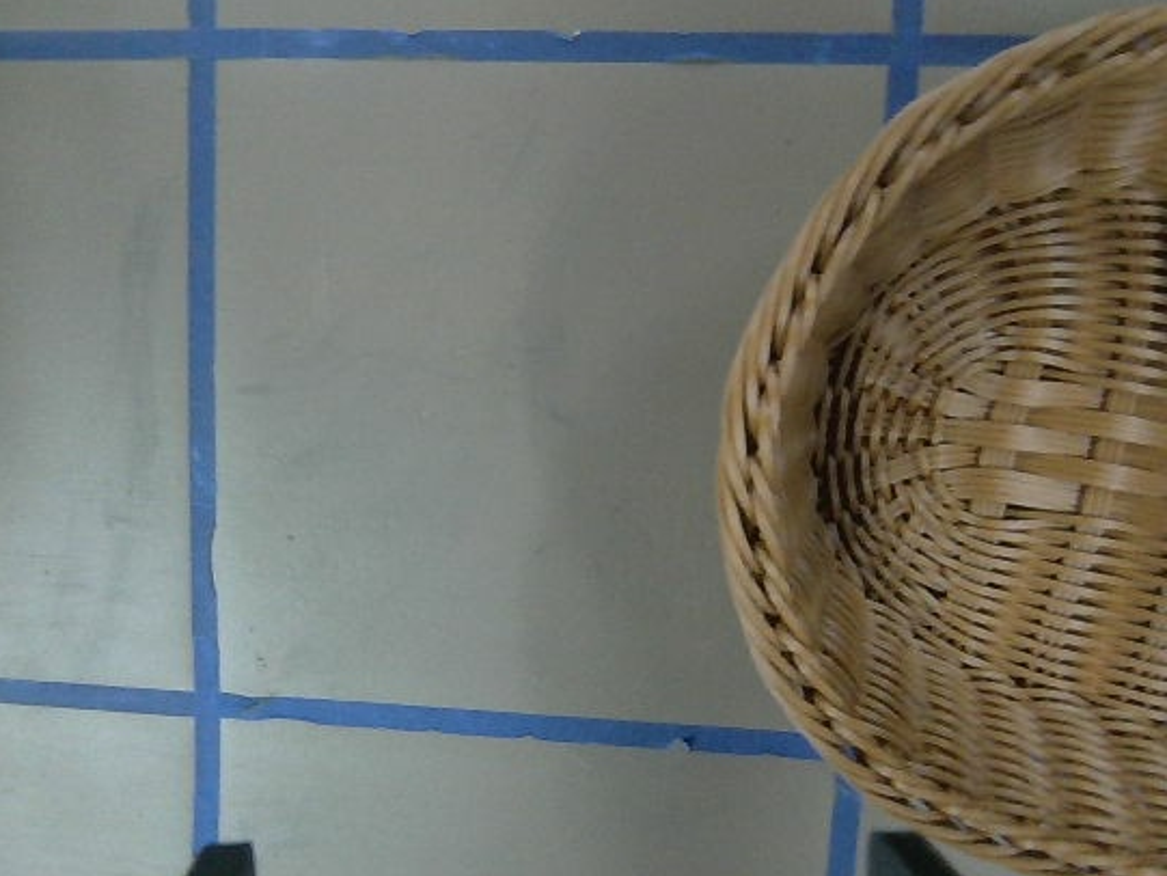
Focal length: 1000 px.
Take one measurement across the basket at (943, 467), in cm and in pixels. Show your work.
Real span ≈ 20.9 cm
Edge pixels: (942, 87), (942, 838)
Apparent span = 838 - 87 = 751 px
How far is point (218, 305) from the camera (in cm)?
35.8
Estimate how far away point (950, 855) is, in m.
0.358
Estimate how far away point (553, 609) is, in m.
0.360
